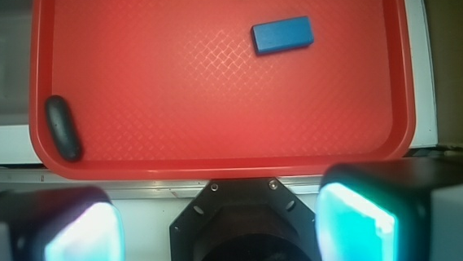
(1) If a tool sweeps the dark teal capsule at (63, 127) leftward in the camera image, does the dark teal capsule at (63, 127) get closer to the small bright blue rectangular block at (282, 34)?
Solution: no
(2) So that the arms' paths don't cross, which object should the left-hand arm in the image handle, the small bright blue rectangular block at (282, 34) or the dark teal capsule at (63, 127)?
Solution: the dark teal capsule
